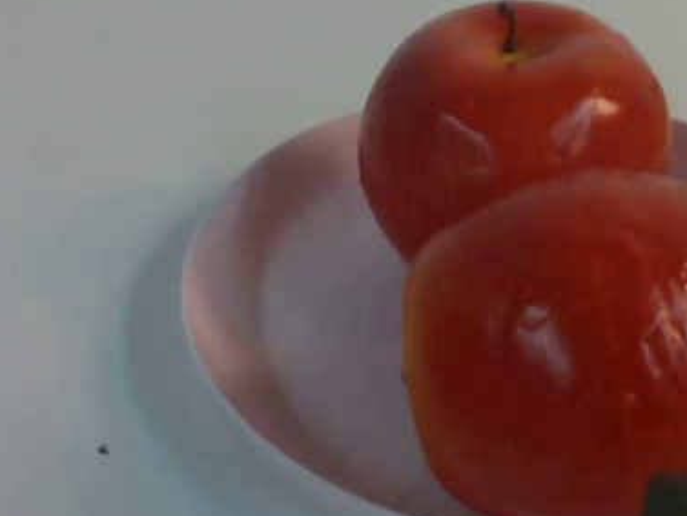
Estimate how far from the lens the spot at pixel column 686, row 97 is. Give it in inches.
16.1 in

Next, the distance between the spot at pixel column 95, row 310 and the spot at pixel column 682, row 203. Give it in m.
0.169 m

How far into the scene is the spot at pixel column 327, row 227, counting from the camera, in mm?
345 mm

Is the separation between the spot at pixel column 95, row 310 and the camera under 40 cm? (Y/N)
Y

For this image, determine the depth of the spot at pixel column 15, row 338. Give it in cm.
30.8 cm

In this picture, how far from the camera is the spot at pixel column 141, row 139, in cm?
38.7 cm

